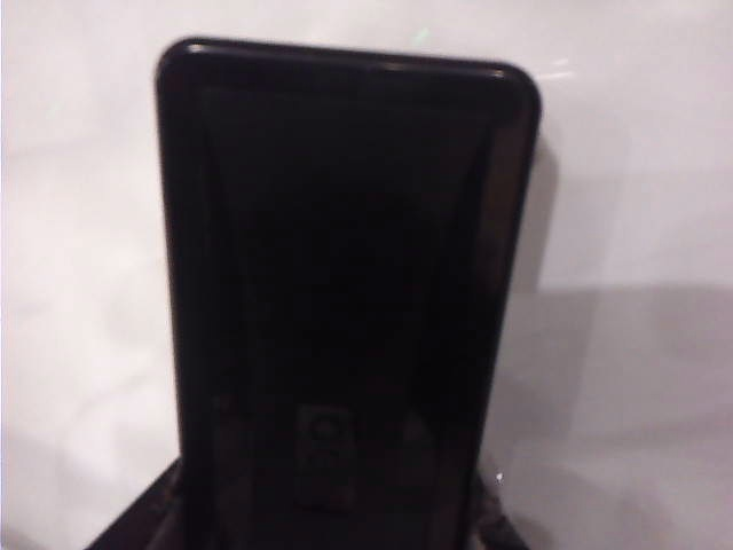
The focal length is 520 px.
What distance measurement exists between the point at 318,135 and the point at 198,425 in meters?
0.056

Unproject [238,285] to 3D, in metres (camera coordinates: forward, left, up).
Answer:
(0.085, 0.022, -0.002)

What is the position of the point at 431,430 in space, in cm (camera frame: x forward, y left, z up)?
(9.4, -1.0, -2.8)

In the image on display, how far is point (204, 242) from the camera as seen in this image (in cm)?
8.3

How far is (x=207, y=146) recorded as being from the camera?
7.7cm

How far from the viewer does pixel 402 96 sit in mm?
75

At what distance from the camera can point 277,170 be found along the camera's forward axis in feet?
0.256

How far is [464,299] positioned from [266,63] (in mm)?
47

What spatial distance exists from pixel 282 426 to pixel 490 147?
0.196 ft

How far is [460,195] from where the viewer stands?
0.079m

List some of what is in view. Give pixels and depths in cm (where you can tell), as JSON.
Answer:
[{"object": "whiteboard", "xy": [641, 172]}, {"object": "black eraser", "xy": [345, 298], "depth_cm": 8.5}]

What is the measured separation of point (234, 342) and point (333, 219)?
0.028 meters

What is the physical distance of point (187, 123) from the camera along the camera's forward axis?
0.247ft

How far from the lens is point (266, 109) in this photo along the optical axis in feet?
0.246

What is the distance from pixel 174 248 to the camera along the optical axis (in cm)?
8.3
